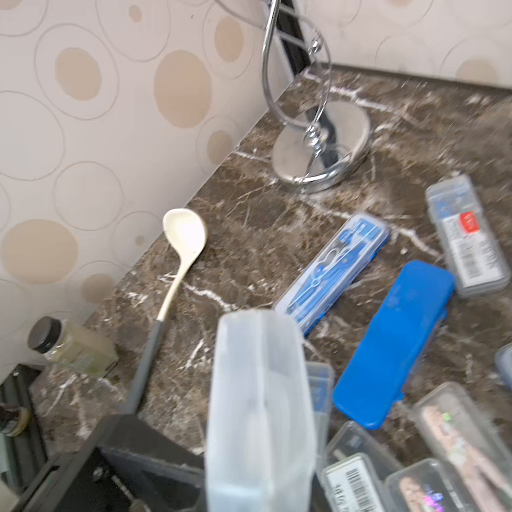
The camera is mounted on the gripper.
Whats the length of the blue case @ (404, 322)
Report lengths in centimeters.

Somewhere around 15.8 cm.

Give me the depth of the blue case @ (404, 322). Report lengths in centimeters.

About 31.7 cm.

